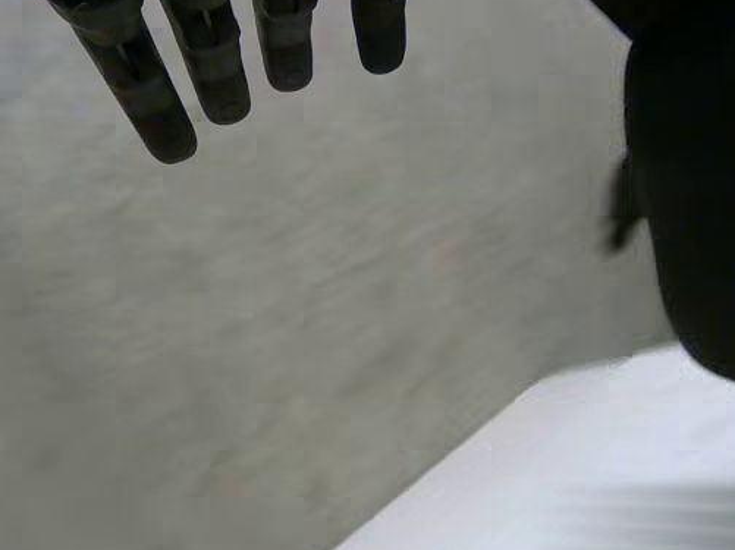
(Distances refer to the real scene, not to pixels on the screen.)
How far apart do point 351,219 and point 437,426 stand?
0.325m

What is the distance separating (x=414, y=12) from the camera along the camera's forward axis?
105.0 centimetres

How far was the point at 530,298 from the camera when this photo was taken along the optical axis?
39.32 inches

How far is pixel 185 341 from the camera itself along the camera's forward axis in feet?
2.223

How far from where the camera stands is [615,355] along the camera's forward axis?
1077 millimetres

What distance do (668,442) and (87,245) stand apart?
635 mm

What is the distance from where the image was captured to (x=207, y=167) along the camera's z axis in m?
0.755

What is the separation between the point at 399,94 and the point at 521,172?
0.930 feet

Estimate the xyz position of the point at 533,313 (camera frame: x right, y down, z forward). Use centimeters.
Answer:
(29.0, 6.7, 99.2)

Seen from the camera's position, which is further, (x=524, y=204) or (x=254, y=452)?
(x=524, y=204)

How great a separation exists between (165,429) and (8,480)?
147 millimetres

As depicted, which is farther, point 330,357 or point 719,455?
point 330,357

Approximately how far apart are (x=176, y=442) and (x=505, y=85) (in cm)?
88.4

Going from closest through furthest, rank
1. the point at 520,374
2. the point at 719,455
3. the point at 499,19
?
the point at 719,455
the point at 520,374
the point at 499,19

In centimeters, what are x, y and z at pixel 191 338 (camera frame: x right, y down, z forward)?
(-20.5, 7.4, 68.3)

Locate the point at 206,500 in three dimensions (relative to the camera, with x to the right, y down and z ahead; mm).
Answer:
(-178, 250, 638)

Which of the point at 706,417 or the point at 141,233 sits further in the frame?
the point at 141,233

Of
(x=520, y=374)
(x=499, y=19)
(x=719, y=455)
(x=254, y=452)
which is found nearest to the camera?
(x=719, y=455)

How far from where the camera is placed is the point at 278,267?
765 millimetres

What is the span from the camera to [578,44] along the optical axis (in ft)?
4.332

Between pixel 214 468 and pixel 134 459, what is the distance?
0.284ft

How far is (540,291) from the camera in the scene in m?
1.017

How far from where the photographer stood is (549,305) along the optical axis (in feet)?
3.343
